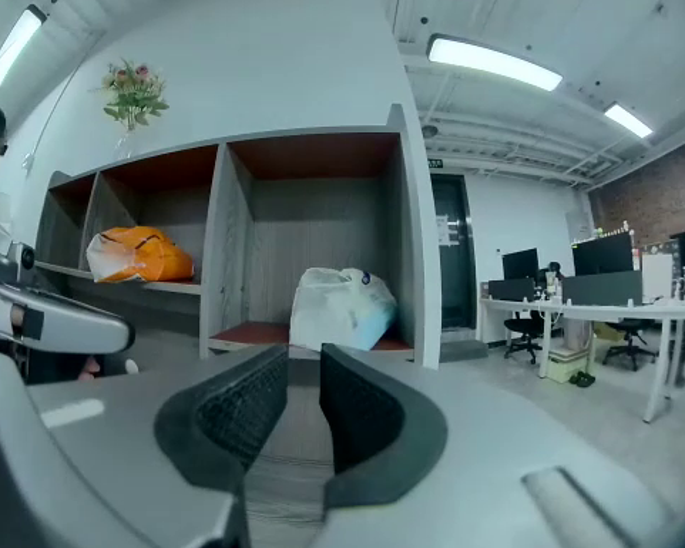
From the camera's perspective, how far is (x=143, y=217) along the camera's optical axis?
14.21 inches

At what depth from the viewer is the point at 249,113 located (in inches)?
14.93

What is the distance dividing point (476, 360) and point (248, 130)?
347.7 centimetres

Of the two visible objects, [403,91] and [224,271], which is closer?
[224,271]

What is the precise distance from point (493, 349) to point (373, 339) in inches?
147.61

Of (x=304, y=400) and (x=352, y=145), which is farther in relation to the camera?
(x=304, y=400)

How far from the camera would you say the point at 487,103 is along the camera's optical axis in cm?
172.9

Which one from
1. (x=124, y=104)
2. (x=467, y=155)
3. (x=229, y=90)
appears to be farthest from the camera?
(x=467, y=155)

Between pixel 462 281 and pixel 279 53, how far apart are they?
3.434m

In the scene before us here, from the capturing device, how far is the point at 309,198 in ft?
1.227

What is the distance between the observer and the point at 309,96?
38.6 cm

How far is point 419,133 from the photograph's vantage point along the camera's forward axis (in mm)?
390

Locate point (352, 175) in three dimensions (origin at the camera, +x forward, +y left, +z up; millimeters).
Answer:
(369, -22, 178)

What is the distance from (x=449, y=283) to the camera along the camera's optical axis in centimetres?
312.2

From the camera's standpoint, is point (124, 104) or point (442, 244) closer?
point (124, 104)

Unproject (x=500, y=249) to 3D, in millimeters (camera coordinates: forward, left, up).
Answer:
(3063, -2485, 309)

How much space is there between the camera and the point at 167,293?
1.156 feet

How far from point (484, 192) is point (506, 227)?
2.102 feet

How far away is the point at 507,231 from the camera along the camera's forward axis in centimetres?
306.8

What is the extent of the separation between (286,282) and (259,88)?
47.6cm

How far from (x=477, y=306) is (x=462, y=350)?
0.702 m

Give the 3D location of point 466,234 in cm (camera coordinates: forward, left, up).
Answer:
(312.9, -192.2, 56.5)

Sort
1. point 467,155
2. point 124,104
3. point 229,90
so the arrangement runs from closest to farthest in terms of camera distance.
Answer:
point 124,104 → point 229,90 → point 467,155
